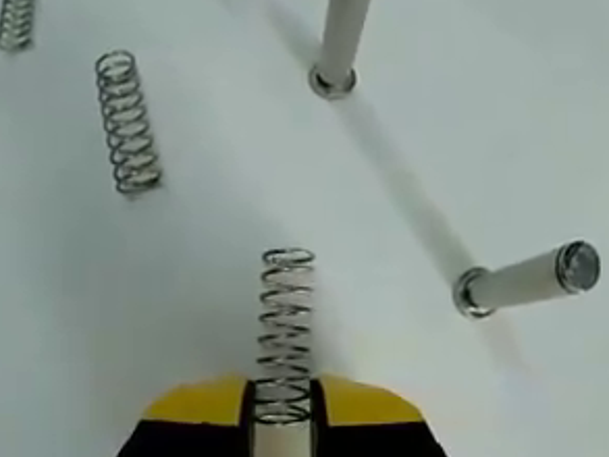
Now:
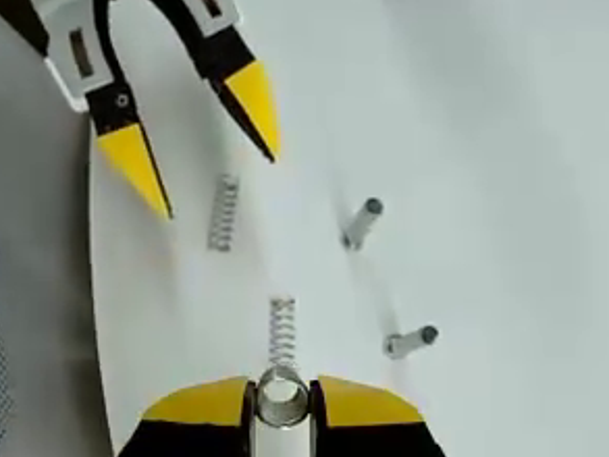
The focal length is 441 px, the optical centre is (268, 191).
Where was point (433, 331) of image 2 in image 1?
out of view
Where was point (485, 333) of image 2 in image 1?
[465, 24]
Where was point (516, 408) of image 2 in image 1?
[571, 126]
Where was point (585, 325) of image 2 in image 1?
[599, 8]
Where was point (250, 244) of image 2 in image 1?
[56, 20]
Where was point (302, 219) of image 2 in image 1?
out of view
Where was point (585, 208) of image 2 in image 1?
out of view
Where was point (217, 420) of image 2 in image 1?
on the gripper
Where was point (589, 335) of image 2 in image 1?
out of view
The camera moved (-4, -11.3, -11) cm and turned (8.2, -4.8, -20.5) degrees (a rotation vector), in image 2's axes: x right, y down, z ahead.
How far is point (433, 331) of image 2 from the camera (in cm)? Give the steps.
In image 1: out of view, so can't triangulate
Estimated depth ≈ 22.1 cm
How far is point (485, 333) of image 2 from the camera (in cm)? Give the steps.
In image 1: (465, 24)
Lens distortion: too large to triangulate
Estimated depth ≈ 27.6 cm
